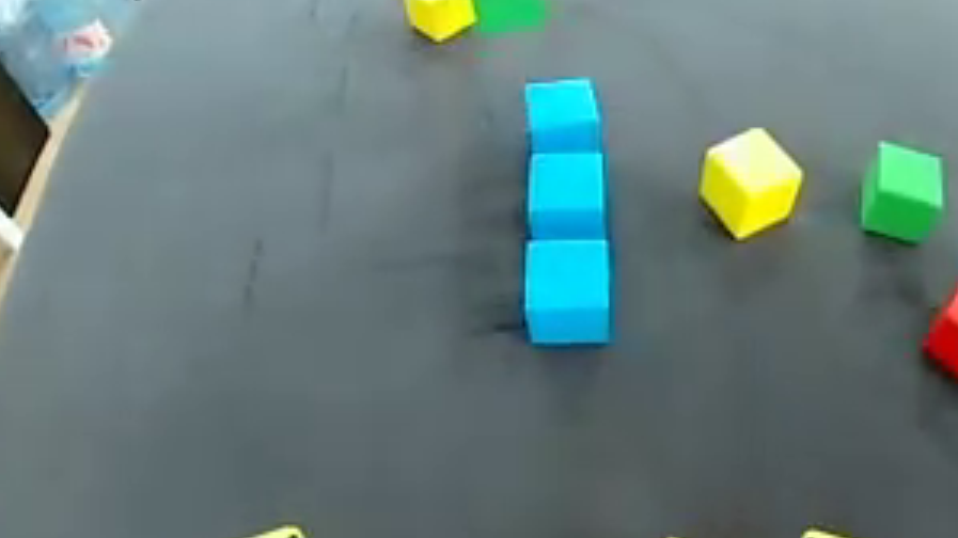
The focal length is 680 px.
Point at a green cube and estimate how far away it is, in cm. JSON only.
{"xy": [908, 177], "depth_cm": 26.1}
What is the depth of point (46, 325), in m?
0.289
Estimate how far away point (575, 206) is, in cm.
26.4
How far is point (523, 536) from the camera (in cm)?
22.9
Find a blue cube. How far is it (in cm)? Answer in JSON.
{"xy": [565, 267], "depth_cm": 25.0}
